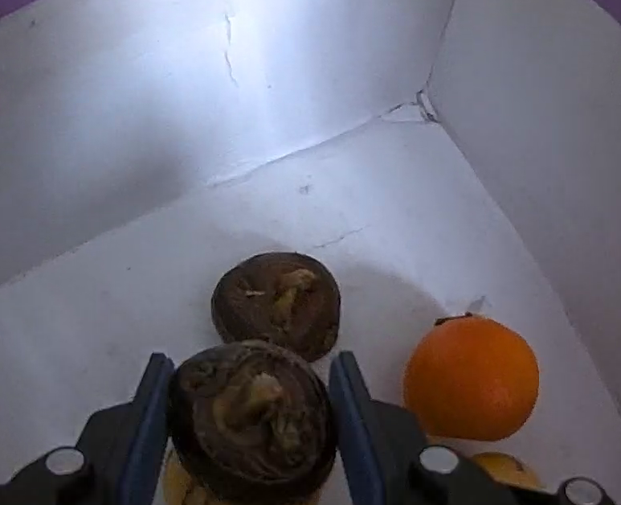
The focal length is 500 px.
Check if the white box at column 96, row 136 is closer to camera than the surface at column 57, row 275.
yes
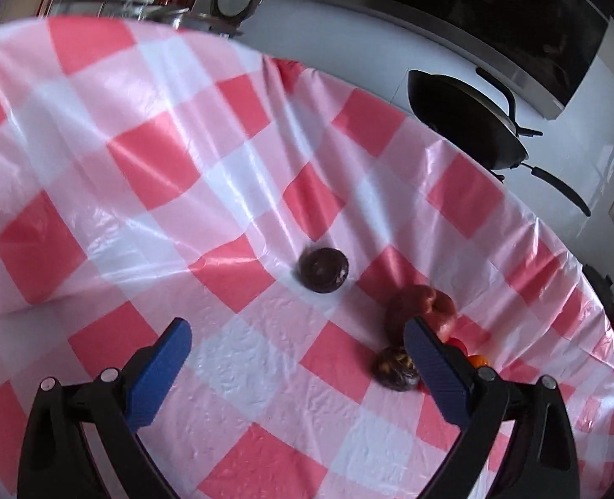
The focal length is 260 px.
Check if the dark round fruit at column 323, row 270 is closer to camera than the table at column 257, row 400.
no
